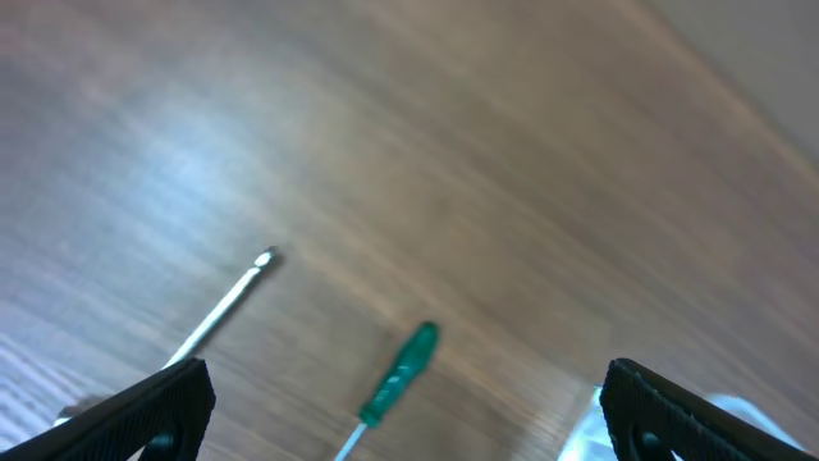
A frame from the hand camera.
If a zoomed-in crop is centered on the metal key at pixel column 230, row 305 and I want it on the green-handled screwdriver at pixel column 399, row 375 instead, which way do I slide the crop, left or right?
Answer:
right
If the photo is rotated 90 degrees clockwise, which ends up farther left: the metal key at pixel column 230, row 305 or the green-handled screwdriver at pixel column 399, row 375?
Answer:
the green-handled screwdriver
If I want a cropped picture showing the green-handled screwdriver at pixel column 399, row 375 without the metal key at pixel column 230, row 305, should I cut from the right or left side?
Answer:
left
